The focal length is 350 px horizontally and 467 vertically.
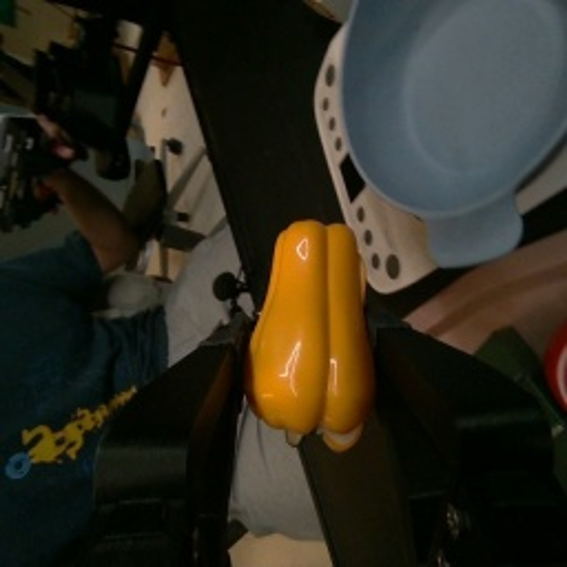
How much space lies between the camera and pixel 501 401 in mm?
75

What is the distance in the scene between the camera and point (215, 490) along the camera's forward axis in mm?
104

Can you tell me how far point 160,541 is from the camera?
65 mm

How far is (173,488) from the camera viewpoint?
70 mm

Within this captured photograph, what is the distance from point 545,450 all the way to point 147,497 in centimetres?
8.2

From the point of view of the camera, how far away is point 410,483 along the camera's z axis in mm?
103

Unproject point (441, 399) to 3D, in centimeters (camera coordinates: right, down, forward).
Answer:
(3.6, 2.0, 7.9)

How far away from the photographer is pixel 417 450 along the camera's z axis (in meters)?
0.108

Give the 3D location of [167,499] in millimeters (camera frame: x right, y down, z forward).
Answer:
(-24, 33, 70)

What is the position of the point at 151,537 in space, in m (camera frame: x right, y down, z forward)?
(-0.025, 0.036, 0.066)

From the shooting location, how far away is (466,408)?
75 millimetres

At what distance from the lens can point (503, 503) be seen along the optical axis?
0.068m

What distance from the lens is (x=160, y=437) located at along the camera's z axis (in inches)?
2.83
